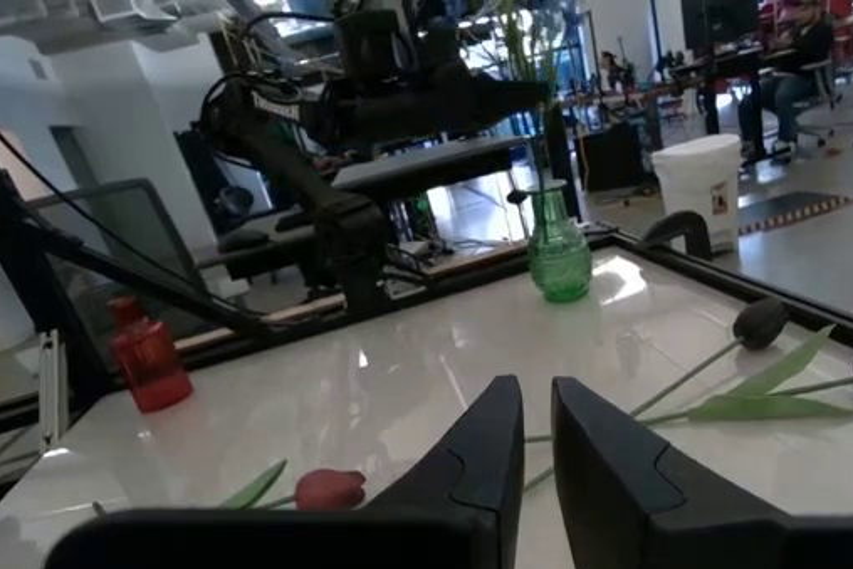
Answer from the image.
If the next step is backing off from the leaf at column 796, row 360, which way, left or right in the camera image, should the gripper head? left
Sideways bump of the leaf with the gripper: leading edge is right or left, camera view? right
